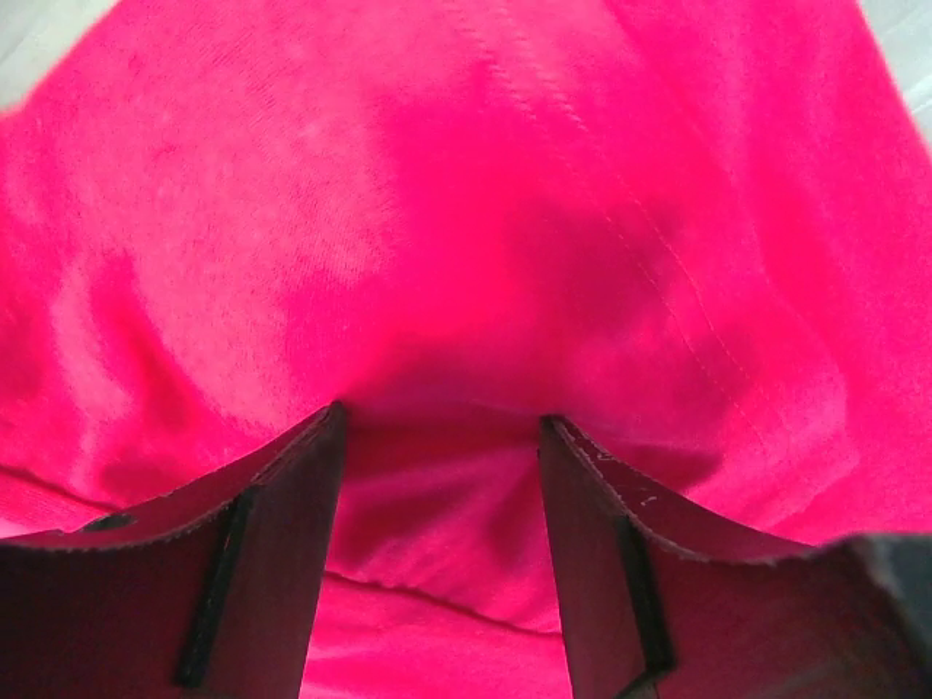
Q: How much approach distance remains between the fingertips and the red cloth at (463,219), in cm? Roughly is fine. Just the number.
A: 3
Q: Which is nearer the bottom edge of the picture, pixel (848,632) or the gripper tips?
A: pixel (848,632)
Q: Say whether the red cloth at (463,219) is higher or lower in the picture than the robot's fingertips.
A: higher
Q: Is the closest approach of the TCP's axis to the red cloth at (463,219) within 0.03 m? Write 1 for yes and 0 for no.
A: 0
